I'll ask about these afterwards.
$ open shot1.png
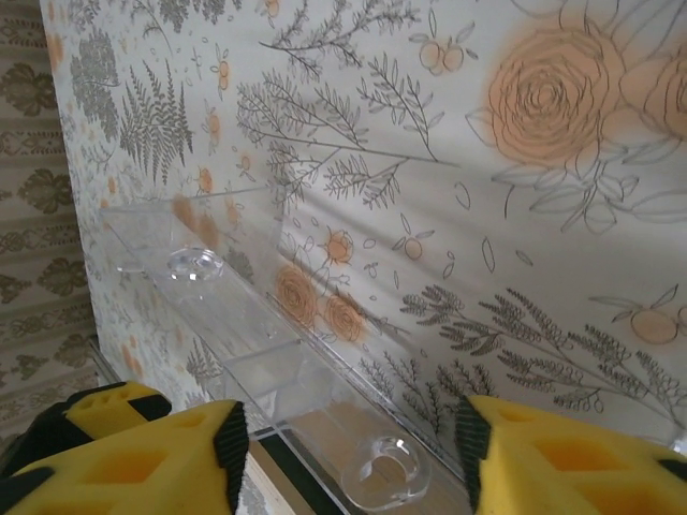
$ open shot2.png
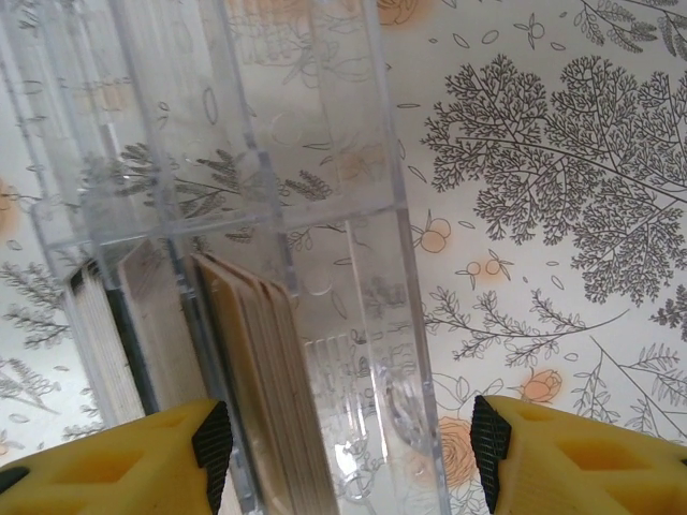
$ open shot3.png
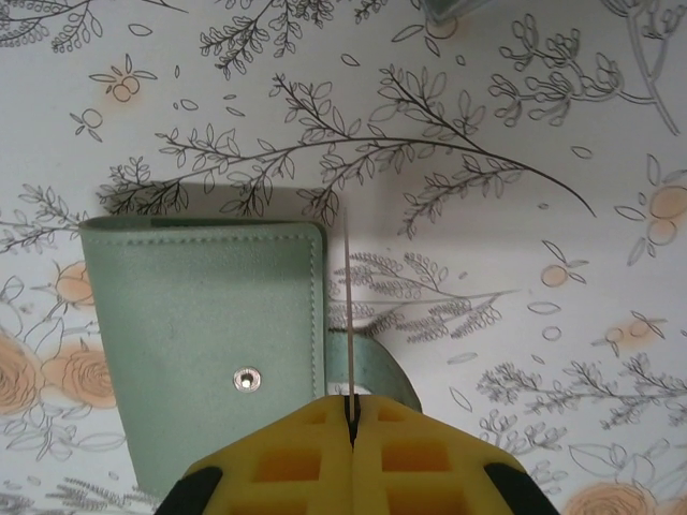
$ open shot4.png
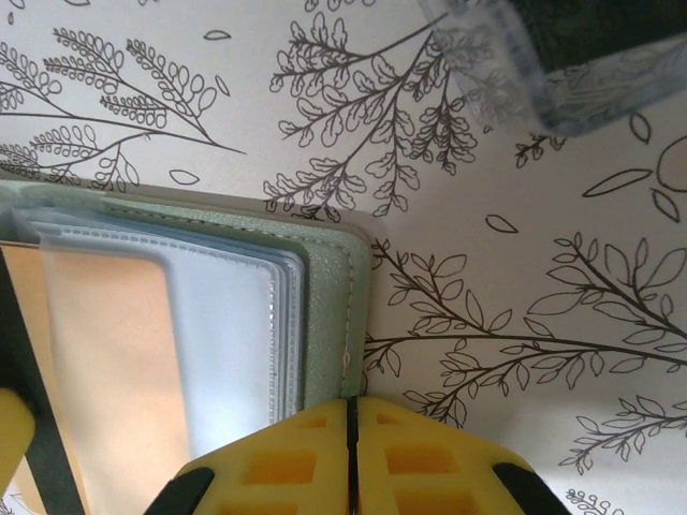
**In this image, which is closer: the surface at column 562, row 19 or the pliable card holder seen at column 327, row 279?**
The surface at column 562, row 19 is nearer.

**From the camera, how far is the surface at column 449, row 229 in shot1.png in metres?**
Close to 0.169m.

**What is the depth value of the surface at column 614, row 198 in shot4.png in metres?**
About 0.065m from the camera.

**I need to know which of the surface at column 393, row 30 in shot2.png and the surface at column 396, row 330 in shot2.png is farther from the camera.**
It's the surface at column 396, row 330 in shot2.png.

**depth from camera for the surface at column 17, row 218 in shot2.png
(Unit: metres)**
It's 0.152m away.

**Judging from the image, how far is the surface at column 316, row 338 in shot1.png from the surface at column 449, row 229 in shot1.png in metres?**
I'd say 0.117m.

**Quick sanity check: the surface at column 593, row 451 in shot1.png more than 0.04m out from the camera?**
yes

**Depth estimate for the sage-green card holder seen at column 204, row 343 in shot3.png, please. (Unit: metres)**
About 0.136m.

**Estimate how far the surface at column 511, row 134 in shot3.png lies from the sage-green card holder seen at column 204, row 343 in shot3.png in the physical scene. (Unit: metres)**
Estimated: 0.118m.

